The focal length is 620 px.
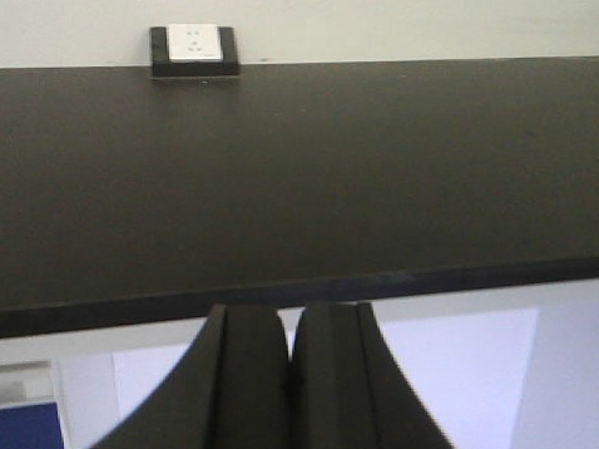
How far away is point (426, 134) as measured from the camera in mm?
783

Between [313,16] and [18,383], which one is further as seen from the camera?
[313,16]

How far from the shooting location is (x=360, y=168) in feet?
2.217

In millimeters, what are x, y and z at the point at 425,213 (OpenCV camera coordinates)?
(119, -10, 586)

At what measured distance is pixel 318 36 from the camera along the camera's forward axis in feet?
3.699

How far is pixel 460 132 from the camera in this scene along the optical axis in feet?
2.617

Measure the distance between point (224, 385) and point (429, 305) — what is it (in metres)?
0.446

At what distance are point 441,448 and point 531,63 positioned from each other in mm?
1244

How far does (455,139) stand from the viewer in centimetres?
77.1

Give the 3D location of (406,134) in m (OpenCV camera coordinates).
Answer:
(0.135, -0.114, 0.781)

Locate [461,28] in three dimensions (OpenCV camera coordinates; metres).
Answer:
(0.311, -0.377, 1.180)

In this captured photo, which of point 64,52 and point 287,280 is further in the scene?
point 64,52

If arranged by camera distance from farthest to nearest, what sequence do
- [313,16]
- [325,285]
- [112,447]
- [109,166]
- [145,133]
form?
[313,16] > [145,133] > [109,166] > [325,285] > [112,447]

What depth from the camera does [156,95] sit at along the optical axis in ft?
2.994

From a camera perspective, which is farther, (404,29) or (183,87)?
(404,29)

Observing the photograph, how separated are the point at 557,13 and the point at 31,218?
1.071 metres

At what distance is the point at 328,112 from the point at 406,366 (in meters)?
0.449

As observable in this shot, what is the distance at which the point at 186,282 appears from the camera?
0.469 meters

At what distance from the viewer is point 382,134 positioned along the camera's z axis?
77.9cm

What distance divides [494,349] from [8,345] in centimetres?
81.0

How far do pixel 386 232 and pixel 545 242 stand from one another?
0.451 ft

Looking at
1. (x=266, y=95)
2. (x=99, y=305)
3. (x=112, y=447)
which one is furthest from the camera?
(x=266, y=95)

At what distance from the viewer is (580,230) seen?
1.868ft
